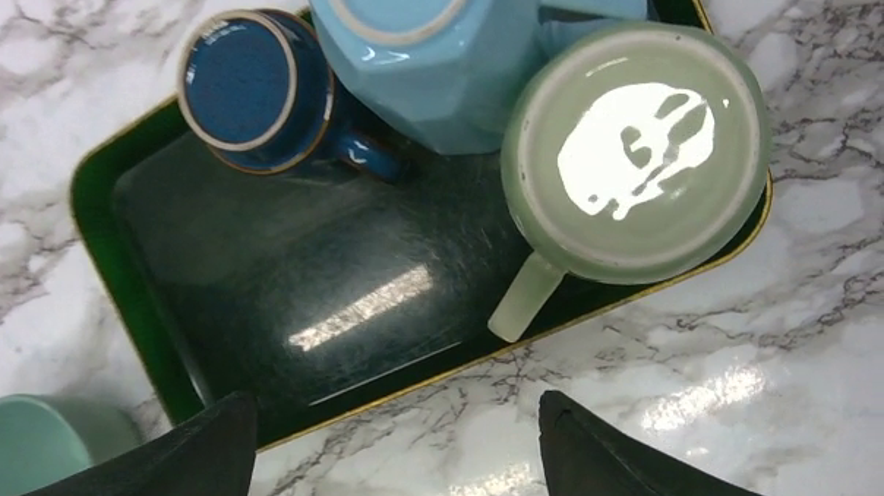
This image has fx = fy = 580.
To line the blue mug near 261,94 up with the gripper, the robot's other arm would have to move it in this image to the right.
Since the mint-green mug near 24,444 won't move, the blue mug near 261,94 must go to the left in the image to meet it.
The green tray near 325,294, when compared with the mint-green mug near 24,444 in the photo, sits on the right.
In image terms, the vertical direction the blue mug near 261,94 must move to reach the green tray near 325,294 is down.
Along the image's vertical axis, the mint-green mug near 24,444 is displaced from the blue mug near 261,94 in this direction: down.
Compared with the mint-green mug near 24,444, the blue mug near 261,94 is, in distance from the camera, closer.
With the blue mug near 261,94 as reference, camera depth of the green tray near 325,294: farther.
